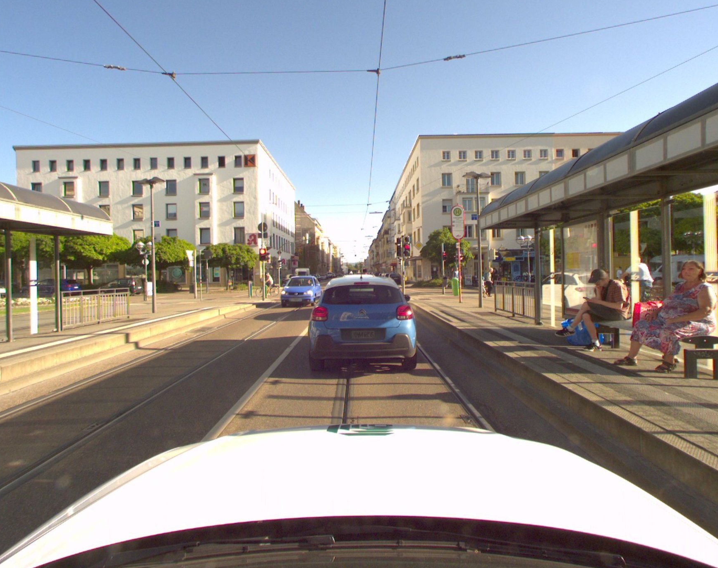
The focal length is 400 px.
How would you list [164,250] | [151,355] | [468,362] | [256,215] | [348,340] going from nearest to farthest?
[348,340], [468,362], [151,355], [164,250], [256,215]

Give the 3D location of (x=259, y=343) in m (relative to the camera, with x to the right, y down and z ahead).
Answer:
(-2.24, 1.31, 9.06)

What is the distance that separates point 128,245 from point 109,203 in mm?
10188

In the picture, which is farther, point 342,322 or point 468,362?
point 468,362

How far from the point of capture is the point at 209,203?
4866 cm

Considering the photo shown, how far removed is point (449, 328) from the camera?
366 inches

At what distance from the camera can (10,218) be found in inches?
259

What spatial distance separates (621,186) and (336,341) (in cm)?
499

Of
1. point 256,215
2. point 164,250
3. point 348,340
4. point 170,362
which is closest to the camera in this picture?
point 348,340

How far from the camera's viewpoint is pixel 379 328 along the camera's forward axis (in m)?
5.82

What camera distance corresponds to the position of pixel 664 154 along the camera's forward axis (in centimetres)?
370

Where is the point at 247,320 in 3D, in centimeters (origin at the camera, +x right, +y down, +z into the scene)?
(-388, 122, 1388)

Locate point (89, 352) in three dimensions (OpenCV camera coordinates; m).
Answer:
(-4.98, 1.23, 7.39)

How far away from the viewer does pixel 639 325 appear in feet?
16.6

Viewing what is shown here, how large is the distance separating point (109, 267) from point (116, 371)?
167 feet

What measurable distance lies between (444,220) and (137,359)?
147 feet

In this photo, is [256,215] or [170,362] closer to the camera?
[170,362]

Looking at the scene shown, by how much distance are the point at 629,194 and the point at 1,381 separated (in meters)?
9.56

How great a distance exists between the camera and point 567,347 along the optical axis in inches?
247

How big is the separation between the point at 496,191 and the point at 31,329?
156 feet

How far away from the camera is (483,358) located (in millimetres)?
6432

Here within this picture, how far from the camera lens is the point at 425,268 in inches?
1937

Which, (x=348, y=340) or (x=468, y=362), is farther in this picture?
(x=468, y=362)
